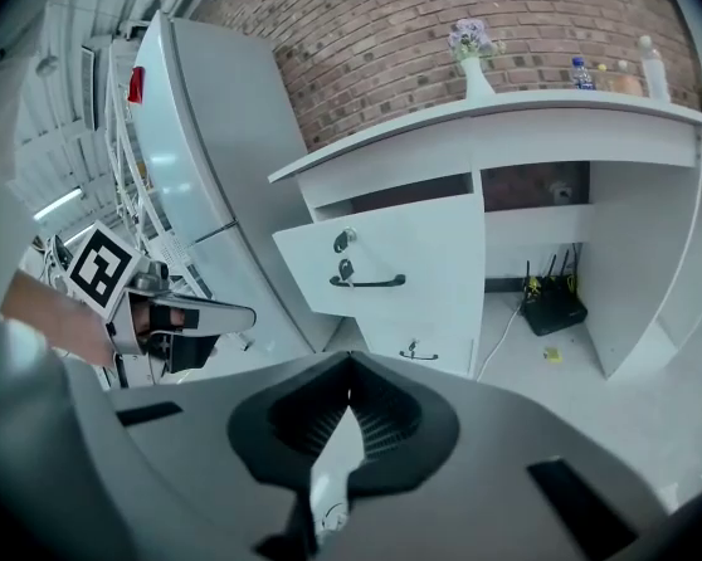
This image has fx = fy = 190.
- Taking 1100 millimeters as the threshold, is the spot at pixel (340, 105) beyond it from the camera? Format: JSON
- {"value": false}
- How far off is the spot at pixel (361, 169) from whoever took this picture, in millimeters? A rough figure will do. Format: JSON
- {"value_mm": 283}
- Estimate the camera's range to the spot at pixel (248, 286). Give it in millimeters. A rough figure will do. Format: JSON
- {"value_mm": 613}
